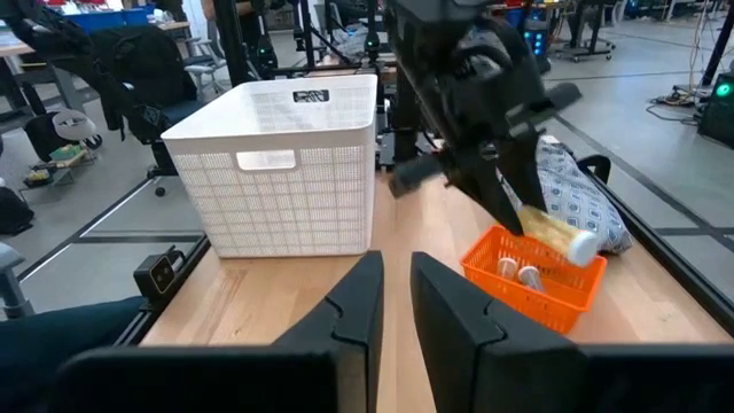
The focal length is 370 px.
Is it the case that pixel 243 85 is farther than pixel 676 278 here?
Yes

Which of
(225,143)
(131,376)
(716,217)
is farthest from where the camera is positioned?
(716,217)

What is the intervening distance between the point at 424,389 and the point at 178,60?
2.839 meters

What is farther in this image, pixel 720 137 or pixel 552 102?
pixel 720 137

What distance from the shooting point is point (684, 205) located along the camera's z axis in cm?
212.5

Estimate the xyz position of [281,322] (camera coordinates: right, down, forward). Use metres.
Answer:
(-0.109, 0.155, 0.486)

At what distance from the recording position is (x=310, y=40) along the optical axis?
2121mm

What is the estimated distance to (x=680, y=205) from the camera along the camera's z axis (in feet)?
6.980

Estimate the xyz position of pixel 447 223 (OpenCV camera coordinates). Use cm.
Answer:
(14.8, 3.3, 66.2)

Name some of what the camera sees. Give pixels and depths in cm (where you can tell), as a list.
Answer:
- bottle [555, 234]: 29.9 cm
- basket [522, 281]

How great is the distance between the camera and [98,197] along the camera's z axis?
8.646 feet

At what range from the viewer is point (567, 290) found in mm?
492

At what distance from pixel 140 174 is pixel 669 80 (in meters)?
5.396

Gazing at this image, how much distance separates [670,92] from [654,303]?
14.781 feet

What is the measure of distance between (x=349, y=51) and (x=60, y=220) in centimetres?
216.7

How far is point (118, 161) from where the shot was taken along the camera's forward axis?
316.4cm

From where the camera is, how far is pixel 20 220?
2.314 meters

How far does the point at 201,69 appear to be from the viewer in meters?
2.876
